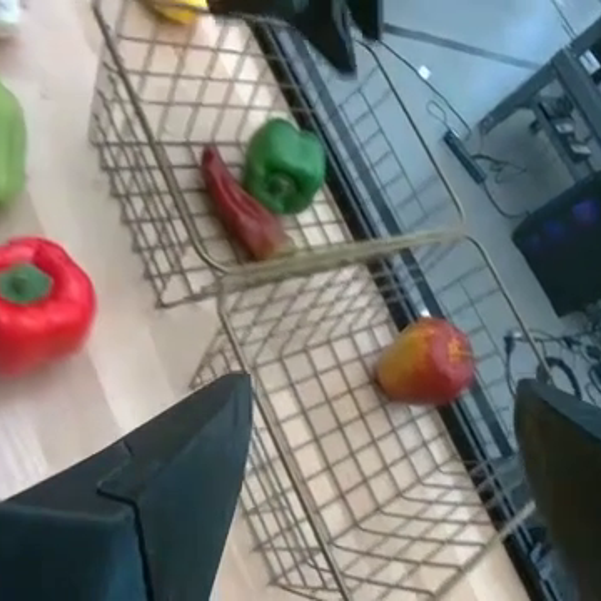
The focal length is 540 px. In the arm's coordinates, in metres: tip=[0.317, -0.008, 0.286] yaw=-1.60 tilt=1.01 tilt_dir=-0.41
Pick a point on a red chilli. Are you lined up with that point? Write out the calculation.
Red chilli: at (231, 202)
Spot straight below the gripper: (102, 549)
Error right in the image ≈ 0.042 m
Error up in the image ≈ 0.277 m
Image right, in the arm's axes = (cos(yaw), sin(yaw)) = (cos(-1.60), sin(-1.60)) = (-0.029, -1.000)
Image up, in the arm's axes = (-sin(yaw), cos(yaw)) = (1.000, -0.029)
Move = error right × image right + error up × image up = 0.042 × (-0.029, -1.000) + 0.277 × (1.000, -0.029) = (0.276, -0.050) m
New position = tip + move = (0.317, -0.008) + (0.276, -0.050) = (0.593, -0.058) m
Distance to move = √(0.276² + (-0.050)²) = 0.280 m
Lined up (within 0.02 m)? 0.280 ≥ 0.02, so no
